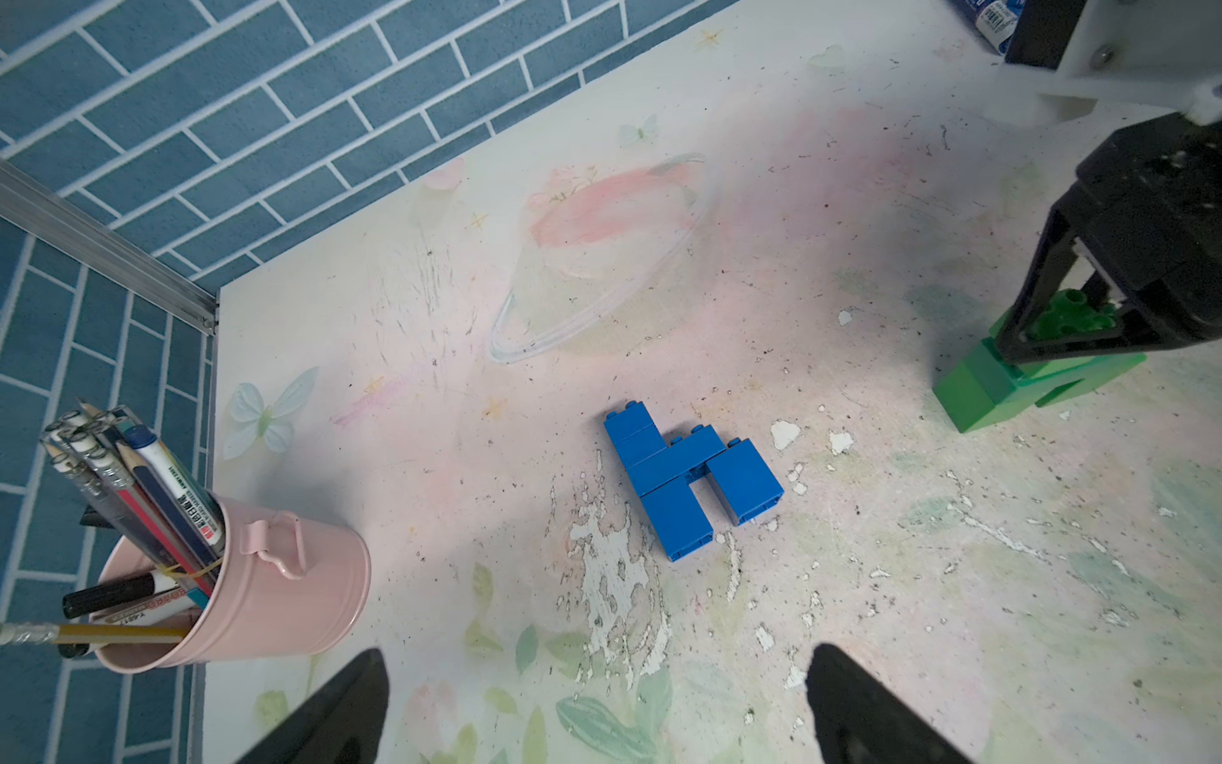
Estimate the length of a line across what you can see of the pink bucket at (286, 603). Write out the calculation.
Physical size ≈ 9.5 cm
Opposite edges: (222, 499), (239, 659)
Size in the image = √((239 - 222)² + (659 - 499)²) = 161 px
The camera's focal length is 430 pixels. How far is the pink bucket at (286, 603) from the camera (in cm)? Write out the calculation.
Distance from the camera = focal length × physical size / size in the image = 430 × 9.5 / 161 = 25.4 cm
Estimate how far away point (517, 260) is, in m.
0.423
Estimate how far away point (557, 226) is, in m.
0.427
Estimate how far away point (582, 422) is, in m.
0.342
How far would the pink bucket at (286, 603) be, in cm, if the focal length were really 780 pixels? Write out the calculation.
Distance from the camera = focal length × physical size / size in the image = 780 × 9.5 / 161 = 46.0 cm
